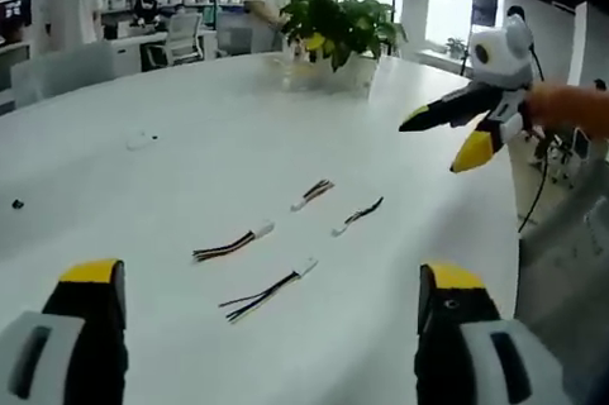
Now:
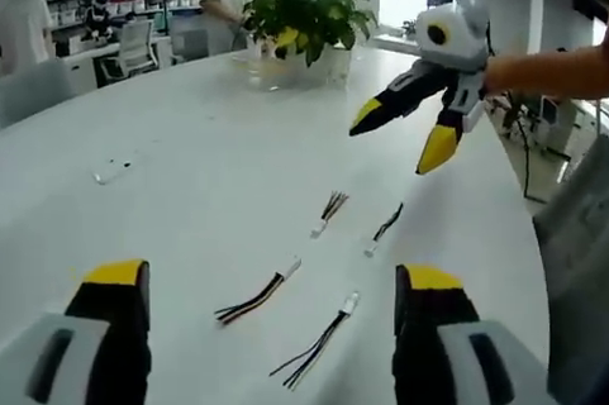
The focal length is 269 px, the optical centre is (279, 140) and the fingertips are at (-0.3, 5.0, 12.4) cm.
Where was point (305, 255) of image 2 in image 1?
[279, 222]
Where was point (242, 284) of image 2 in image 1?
[221, 235]
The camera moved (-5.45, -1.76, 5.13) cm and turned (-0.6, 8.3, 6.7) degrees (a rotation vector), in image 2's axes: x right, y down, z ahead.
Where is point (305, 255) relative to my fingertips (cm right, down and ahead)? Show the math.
Match in image 1: (279, 222)
Lens distortion: small
Corrected for the turn = (279, 222) rotated by (0.6, -8.3, -6.7) degrees = (249, 221)
Parallax in x = 249 - 305 = -56 px
Pixels from centre = 249 - 279 = -30 px
Depth = (focal length × move right - pixels from centre × move ahead) / parallax = (269 × (-5.45) - (-30) × 5.13) / (-56) = (-1466.05 - (-153.9)) / (-56) = -1312.15 / (-56) = 23.4 cm
Right of the camera ≈ 2.5 cm
Down from the camera ≈ 10.7 cm
Offset = (right, down, depth) - fingertips = (2.5, 10.7, 23.4) - (-0.3, 5.0, 12.4) = (2.8, 5.7, 11.0) cm
Between the fingers? no
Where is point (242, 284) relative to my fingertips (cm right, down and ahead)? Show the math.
Match in image 1: (221, 235)
Lens distortion: significant, but it mostly cancels in the depth
Corrected for the turn = (221, 235) rotated by (0.6, -8.3, -6.7) degrees = (191, 244)
Parallax in x = 191 - 242 = -51 px
Pixels from centre = 191 - 279 = -88 px
Depth = (focal length × move right - pixels from centre × move ahead) / parallax = (269 × (-5.45) - (-88) × 5.13) / (-51) = (-1466.05 - (-451.44)) / (-51) = -1014.61 / (-51) = 19.9 cm
Right of the camera ≈ -3.1 cm
Down from the camera ≈ 11.9 cm
Offset = (right, down, depth) - fingertips = (-3.1, 11.9, 19.9) - (-0.3, 5.0, 12.4) = (-2.8, 6.9, 7.5) cm
Between the fingers? no
